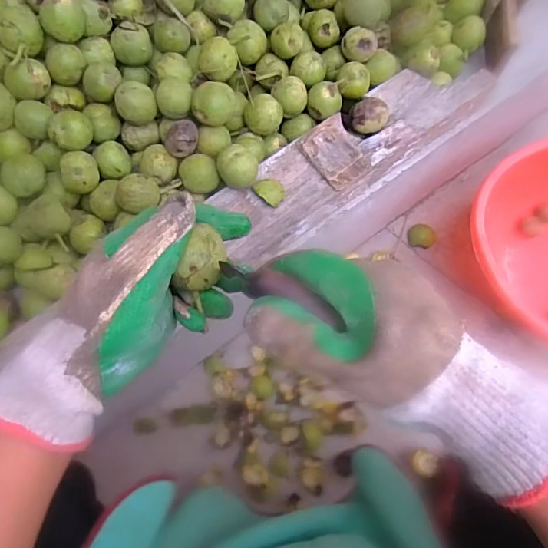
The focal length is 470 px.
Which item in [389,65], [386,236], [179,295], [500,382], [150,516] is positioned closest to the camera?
[500,382]

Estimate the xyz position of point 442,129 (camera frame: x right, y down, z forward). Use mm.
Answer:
(222, -191, 622)

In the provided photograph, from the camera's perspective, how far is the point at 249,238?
0.533m

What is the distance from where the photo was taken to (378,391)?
0.244m

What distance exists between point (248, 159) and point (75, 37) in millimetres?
230

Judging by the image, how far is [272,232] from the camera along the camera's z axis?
0.538 meters

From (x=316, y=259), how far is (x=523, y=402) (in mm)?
128

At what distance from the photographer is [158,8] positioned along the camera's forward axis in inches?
22.31

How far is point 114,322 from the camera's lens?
0.857 feet

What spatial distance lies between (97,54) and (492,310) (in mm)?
665

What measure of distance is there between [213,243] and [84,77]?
13.75 inches

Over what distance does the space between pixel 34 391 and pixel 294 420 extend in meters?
0.488

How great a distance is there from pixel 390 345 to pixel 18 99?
0.485 m

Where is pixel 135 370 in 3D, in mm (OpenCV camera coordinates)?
(-87, 60, 296)

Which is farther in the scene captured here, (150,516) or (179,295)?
(150,516)

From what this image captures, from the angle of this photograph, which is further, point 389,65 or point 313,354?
point 389,65

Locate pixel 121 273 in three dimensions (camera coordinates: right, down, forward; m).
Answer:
(-0.086, 0.000, 0.266)

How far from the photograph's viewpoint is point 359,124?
0.569 m

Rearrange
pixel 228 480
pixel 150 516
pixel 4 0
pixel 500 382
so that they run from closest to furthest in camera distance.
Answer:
1. pixel 500 382
2. pixel 150 516
3. pixel 4 0
4. pixel 228 480

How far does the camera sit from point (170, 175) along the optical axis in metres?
0.544

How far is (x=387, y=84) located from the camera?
0.602 m

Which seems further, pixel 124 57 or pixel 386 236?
pixel 386 236

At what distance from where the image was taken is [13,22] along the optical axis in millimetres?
477
